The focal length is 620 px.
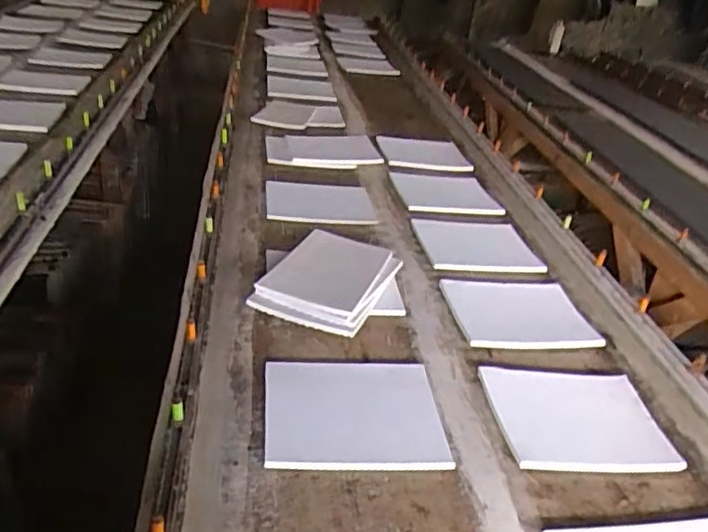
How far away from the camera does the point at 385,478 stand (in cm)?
84.6

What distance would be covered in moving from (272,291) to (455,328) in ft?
1.155

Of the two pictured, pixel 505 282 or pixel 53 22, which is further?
pixel 53 22

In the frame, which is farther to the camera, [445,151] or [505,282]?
[445,151]

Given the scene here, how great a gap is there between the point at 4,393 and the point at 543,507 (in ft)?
3.846

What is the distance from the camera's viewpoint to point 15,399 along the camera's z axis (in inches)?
54.36

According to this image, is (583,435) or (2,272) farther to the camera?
(2,272)

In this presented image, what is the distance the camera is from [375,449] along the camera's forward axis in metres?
0.881

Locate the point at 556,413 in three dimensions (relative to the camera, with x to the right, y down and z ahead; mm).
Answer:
(324, 236, 989)

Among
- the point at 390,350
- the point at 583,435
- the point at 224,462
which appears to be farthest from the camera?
the point at 390,350

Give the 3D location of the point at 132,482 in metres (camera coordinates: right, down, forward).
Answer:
(-0.480, 0.469, 1.338)

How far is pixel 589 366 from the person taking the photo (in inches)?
43.96

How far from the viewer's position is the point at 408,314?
1180 millimetres

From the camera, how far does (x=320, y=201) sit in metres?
1.574

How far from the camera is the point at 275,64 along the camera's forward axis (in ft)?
7.769

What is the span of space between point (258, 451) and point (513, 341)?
1.739 ft

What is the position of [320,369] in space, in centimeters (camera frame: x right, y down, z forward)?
(-5.5, 17.0, 101.3)

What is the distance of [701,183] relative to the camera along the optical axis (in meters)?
1.877

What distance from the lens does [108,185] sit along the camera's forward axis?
213.4 cm

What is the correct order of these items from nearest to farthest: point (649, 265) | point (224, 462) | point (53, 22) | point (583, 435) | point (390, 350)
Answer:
1. point (224, 462)
2. point (583, 435)
3. point (390, 350)
4. point (649, 265)
5. point (53, 22)

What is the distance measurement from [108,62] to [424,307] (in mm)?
1334

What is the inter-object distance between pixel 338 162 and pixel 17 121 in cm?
82.6

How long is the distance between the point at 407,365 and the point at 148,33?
1.865m
